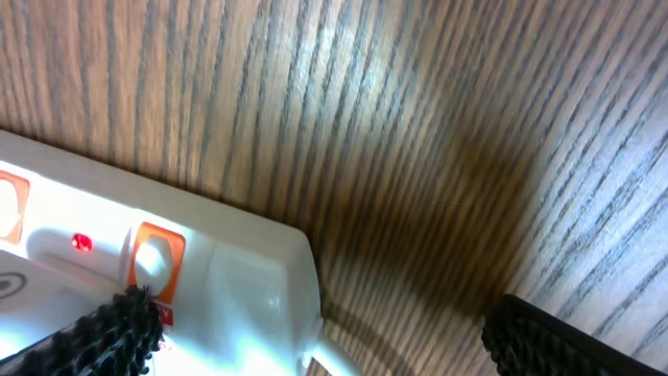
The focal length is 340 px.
What lateral and vertical jog brings the TCP onto the line toward the red light at (81, 243)?
(a) right 0.073 m, then up 0.015 m
(b) left 0.073 m, then up 0.015 m
(b) left 0.073 m, then up 0.015 m
Approach-axis distance from fingertips to the red light at (81, 243), please.
0.011 m
